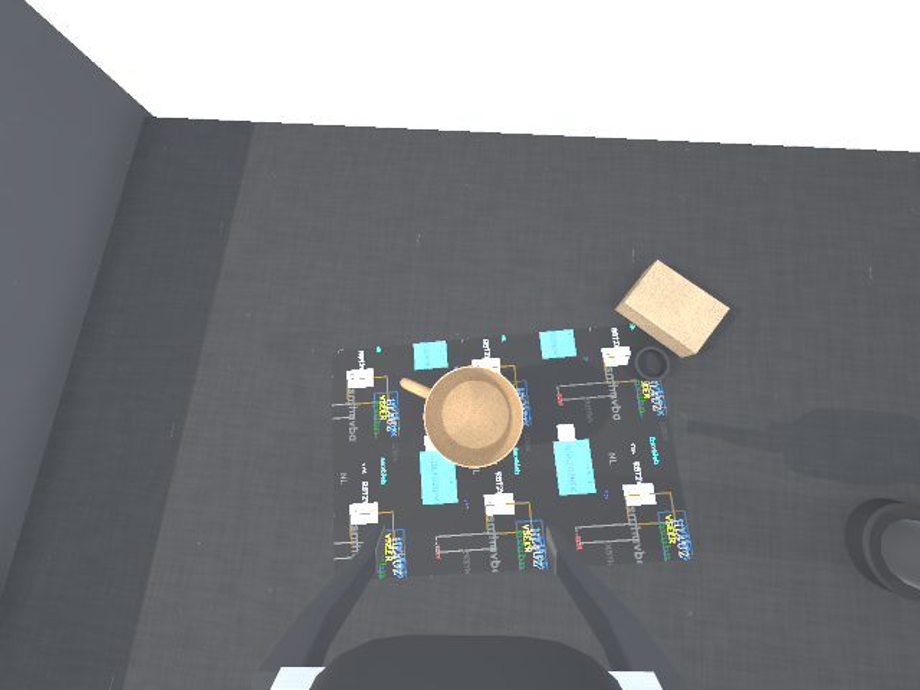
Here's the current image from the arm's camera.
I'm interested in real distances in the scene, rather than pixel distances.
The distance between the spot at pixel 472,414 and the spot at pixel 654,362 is 22 centimetres.
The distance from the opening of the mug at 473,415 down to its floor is 11 centimetres.
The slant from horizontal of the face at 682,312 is 0 deg.
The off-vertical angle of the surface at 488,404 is 90 deg.
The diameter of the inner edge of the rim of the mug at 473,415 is 8 centimetres.
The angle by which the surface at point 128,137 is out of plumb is 1 deg.
